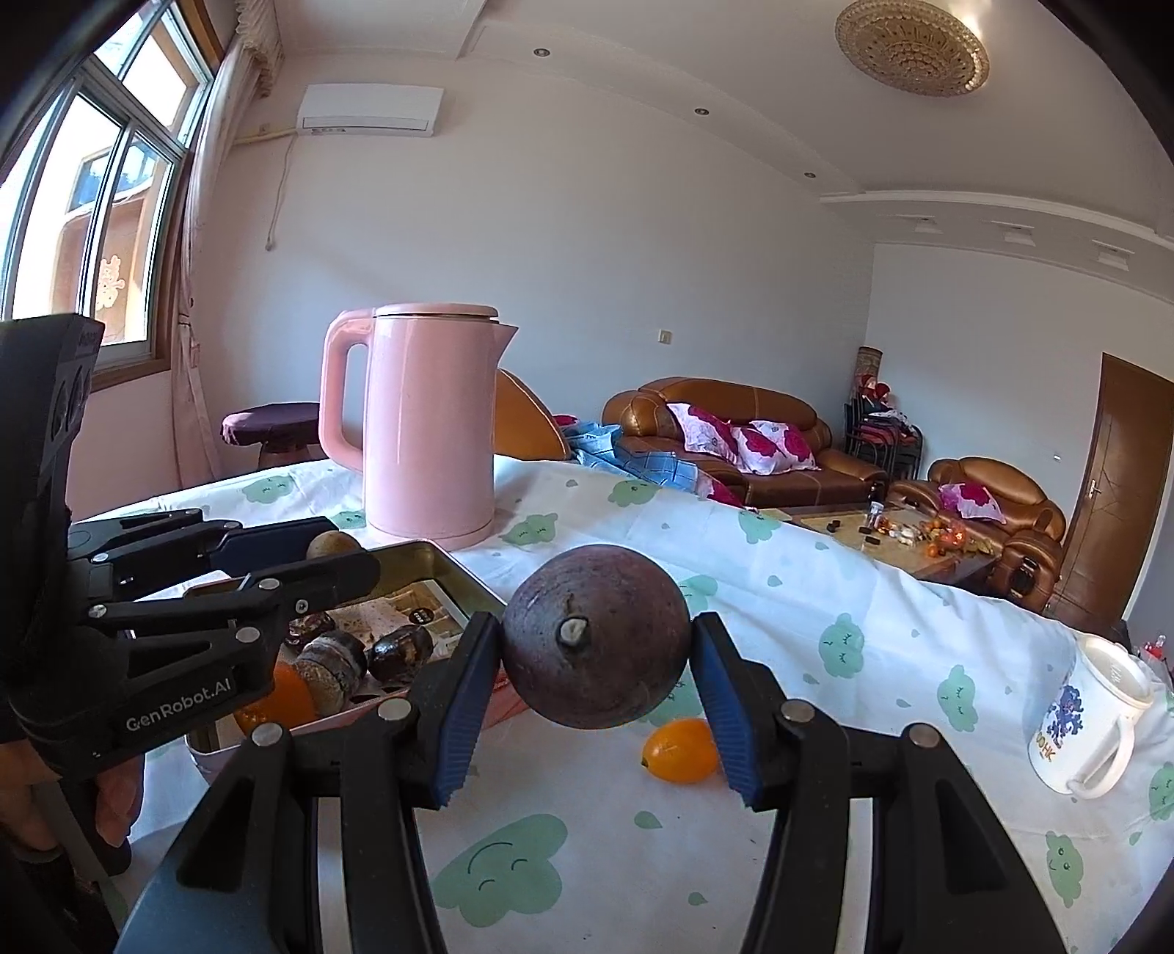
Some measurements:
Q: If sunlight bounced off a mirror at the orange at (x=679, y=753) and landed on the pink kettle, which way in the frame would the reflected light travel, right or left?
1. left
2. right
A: 1
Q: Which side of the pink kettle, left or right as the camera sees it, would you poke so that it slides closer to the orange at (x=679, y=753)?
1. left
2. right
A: 1
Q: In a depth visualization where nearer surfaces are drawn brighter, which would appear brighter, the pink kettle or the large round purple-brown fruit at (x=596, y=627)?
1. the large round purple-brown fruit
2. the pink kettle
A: 1
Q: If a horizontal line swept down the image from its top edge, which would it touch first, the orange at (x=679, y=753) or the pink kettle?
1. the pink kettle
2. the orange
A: 1
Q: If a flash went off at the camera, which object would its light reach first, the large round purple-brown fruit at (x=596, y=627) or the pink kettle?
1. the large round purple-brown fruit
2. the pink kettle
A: 1
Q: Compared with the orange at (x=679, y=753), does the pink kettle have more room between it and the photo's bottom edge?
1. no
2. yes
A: 2
